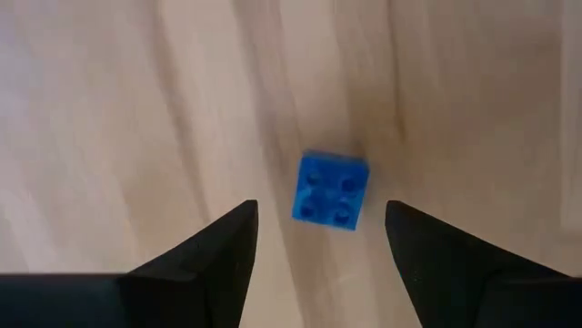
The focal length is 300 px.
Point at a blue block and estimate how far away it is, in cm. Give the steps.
Pixel: (332, 181)
Endpoints: (323, 224), (337, 155)
Span in the image = sqrt((337 - 323)^2 + (224 - 155)^2) = 70 px
Real span ≈ 3.5 cm
Depth = focal length * real span / span in the image = 300 * 3.5 / 70 = 15.0 cm
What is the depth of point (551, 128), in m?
0.144
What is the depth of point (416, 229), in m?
0.083
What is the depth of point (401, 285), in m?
0.176
